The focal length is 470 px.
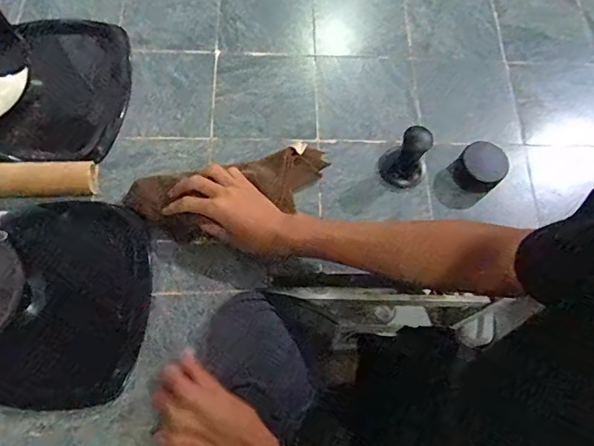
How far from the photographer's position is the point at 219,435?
1.529 feet

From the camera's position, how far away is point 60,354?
0.549 m

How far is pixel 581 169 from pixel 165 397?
0.637m

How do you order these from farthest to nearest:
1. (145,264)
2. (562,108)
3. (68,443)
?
(562,108), (145,264), (68,443)

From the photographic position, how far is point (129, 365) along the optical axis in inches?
21.70

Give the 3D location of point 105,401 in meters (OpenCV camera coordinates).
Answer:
(-0.216, 0.201, 0.535)

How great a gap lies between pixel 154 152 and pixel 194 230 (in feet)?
0.422

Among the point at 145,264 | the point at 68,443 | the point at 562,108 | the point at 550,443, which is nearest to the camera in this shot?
the point at 550,443

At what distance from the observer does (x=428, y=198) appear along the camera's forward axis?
0.648m

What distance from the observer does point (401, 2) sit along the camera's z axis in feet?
2.548

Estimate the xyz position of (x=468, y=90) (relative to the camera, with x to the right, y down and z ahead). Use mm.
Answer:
(264, -204, 728)

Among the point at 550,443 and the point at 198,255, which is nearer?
the point at 550,443

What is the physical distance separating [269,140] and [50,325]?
1.188ft

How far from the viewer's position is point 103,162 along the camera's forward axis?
0.645 m

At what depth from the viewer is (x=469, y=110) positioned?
2.348 feet

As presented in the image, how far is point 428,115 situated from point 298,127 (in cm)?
19.7

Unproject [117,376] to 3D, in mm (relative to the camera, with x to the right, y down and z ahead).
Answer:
(-207, 176, 546)

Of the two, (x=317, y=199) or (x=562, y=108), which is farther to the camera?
(x=562, y=108)

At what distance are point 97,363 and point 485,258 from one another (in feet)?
1.455

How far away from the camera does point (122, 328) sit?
1.852 feet

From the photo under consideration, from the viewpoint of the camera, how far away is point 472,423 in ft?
1.539

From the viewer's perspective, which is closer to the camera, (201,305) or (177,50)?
(201,305)

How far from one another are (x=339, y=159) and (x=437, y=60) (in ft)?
0.813
